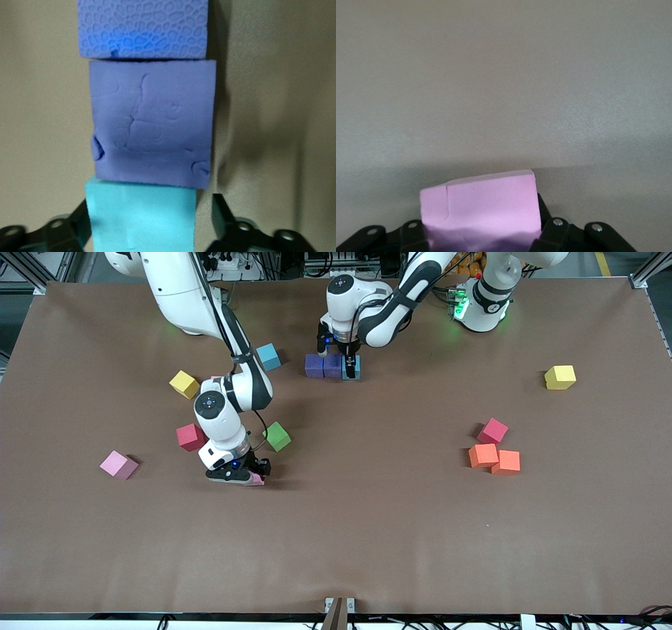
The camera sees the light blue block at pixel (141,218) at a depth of 0.110 metres.
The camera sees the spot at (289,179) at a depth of 0.155 metres.
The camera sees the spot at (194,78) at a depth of 0.089 metres.
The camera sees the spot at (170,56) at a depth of 0.087 metres.
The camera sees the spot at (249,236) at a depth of 0.099 metres.
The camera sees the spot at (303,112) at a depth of 0.142 metres.
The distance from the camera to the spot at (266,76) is 0.139 metres.
